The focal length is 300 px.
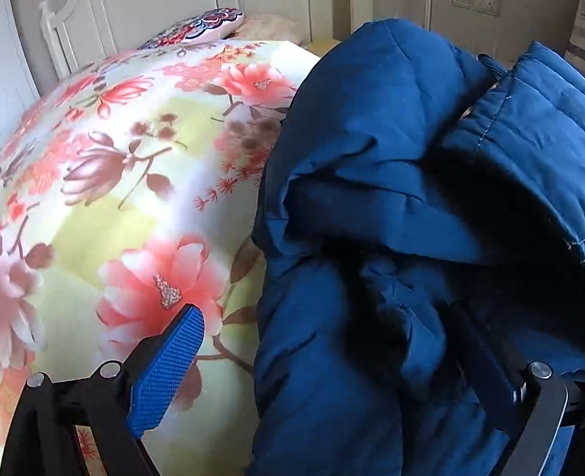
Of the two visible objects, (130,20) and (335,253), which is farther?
(130,20)

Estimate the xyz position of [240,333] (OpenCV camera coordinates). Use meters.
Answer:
(-0.026, 0.046, 0.141)

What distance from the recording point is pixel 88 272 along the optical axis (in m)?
0.144

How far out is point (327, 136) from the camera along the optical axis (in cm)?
10.8

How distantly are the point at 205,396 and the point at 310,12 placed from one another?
105.0cm

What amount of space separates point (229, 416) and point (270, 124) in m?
0.219

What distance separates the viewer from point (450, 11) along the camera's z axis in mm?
682

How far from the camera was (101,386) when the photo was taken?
0.209 ft

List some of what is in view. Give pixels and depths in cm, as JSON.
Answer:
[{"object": "floral bedspread", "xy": [99, 194], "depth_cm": 16.8}]

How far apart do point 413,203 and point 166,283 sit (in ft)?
0.442

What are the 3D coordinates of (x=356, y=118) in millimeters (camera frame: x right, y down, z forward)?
(24, -45, 106)

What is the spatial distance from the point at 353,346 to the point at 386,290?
0.082 feet

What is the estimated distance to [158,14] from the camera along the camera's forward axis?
0.868m

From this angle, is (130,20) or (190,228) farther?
(130,20)

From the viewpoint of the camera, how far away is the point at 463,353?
0.286ft

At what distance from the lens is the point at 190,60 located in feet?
0.885

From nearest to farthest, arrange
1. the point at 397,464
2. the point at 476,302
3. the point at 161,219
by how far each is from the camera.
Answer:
the point at 397,464, the point at 476,302, the point at 161,219

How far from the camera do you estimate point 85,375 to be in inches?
4.78
